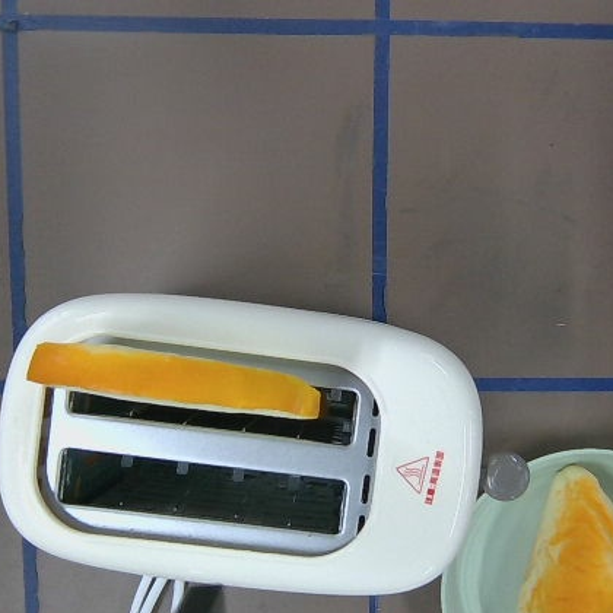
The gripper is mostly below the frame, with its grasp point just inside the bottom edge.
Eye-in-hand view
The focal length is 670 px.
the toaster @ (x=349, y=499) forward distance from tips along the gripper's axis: 0.151 meters
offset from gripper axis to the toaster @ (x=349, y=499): 0.025 meters to the left; 0.025 meters down
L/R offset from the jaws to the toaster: 0.025 meters to the left
